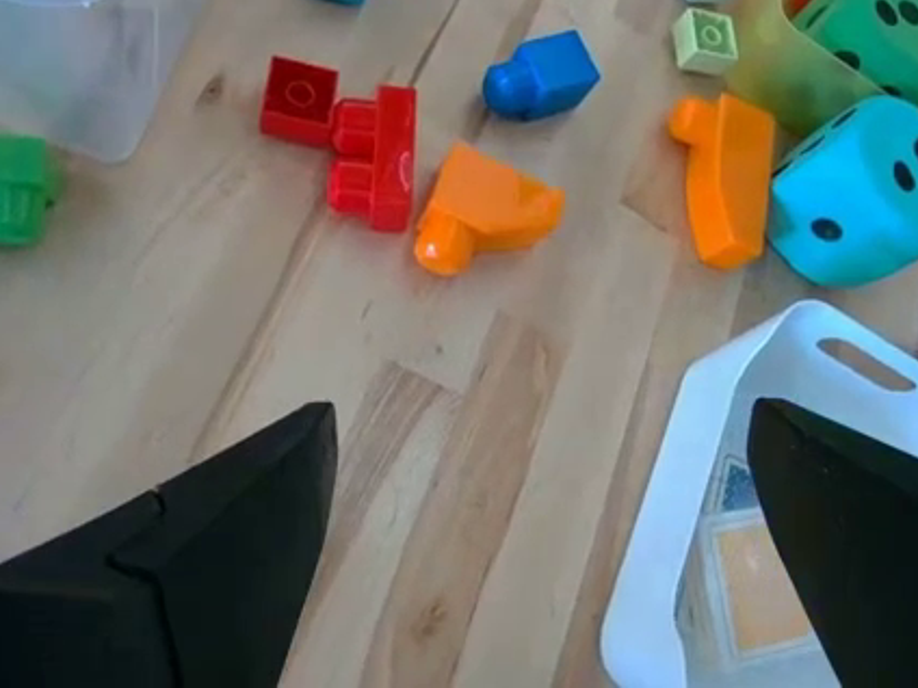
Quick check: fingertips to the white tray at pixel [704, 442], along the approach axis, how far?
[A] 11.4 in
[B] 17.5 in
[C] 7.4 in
C
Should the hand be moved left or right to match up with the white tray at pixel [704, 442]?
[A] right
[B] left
A
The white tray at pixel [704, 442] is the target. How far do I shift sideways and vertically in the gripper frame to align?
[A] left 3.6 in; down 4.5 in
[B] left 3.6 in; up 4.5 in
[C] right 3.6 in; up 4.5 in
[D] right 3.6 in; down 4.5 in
D
